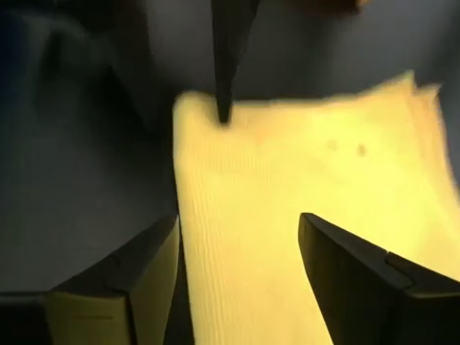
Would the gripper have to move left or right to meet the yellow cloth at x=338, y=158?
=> It's right for the yellow cloth.
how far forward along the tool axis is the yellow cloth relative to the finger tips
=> Approximately 9.5 cm.
